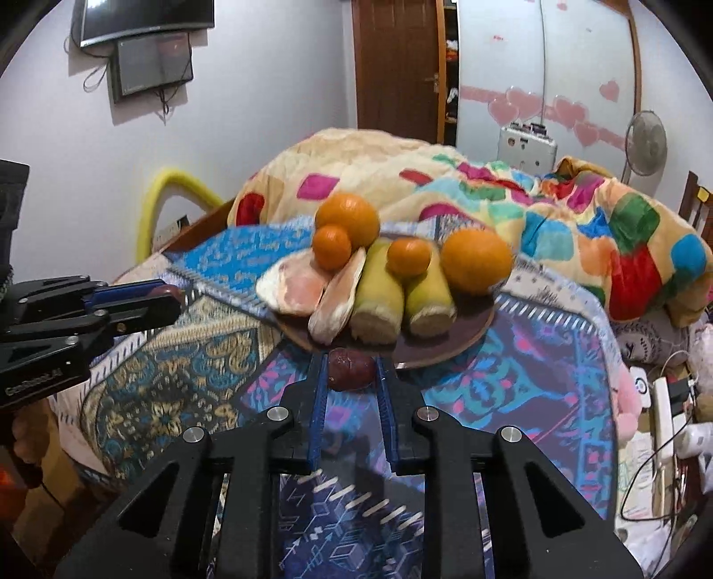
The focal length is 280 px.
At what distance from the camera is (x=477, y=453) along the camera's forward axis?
0.06 metres

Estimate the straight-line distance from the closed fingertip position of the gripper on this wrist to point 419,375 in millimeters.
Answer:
71

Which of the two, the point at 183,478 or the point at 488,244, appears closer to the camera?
the point at 183,478

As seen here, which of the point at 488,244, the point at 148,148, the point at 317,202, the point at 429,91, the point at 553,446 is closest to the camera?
the point at 553,446

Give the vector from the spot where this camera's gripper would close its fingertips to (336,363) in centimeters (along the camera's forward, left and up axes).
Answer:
(-1.1, 0.7, 0.7)

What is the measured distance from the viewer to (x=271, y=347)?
0.21m

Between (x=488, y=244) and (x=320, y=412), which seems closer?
(x=320, y=412)

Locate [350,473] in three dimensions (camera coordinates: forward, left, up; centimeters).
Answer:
(12.8, -0.1, -9.7)

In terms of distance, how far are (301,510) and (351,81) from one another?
2.94 metres

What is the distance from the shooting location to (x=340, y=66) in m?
1.91

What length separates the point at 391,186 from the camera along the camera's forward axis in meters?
0.54

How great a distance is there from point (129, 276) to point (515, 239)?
0.77 meters

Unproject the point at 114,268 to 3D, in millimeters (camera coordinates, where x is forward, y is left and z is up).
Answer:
(861, 1001, 115)

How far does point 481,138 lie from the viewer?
1522 mm

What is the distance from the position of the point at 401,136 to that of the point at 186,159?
1.99 metres

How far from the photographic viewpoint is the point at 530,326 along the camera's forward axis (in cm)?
20.6

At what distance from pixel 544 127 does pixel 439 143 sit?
0.79 m

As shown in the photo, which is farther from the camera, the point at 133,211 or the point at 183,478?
the point at 133,211

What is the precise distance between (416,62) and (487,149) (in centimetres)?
113.9

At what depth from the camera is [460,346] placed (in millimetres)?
169

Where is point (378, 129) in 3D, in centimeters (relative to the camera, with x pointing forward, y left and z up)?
(234.7, -29.4, 162.6)

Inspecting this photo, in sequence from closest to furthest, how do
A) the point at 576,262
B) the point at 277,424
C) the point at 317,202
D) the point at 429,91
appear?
the point at 277,424 → the point at 576,262 → the point at 317,202 → the point at 429,91

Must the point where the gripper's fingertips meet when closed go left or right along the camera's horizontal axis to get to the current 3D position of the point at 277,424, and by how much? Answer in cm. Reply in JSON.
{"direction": "left", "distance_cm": 2.1}

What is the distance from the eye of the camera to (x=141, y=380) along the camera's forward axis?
0.17 meters

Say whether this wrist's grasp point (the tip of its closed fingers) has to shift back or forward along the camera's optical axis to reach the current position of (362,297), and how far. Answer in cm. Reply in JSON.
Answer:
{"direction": "forward", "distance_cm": 5.5}

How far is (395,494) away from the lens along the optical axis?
117 mm

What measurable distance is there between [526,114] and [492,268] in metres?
1.93
